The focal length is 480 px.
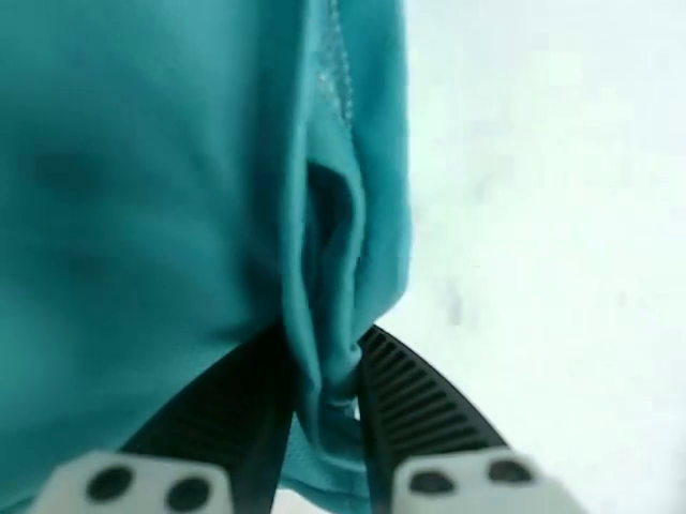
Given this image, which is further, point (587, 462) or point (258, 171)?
point (587, 462)

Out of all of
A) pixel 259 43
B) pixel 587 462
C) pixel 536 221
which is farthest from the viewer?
pixel 587 462

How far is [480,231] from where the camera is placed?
120mm

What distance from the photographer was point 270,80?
0.330ft

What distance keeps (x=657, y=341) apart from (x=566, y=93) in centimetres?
7.5

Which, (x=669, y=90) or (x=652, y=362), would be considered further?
(x=652, y=362)

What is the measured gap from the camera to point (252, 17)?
0.096 m

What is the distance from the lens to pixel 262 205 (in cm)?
11.1

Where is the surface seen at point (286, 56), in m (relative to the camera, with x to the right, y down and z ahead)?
(-0.014, -0.041, 0.099)

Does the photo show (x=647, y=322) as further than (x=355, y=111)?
Yes

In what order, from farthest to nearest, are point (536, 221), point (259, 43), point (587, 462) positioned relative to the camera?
point (587, 462)
point (536, 221)
point (259, 43)

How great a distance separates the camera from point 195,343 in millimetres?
126

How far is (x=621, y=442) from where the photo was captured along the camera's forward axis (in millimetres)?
151

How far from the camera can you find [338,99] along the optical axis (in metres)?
0.105

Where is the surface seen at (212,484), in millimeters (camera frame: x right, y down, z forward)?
(-21, 33, 72)

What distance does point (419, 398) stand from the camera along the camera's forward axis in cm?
9.7

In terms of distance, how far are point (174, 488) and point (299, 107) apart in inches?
2.89

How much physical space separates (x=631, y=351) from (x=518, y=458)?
0.077 m

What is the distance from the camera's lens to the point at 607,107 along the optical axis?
104 millimetres

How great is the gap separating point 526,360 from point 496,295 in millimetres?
24

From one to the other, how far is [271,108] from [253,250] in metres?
0.033

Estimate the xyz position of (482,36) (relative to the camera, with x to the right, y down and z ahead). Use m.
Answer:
(0.026, -0.045, 0.099)
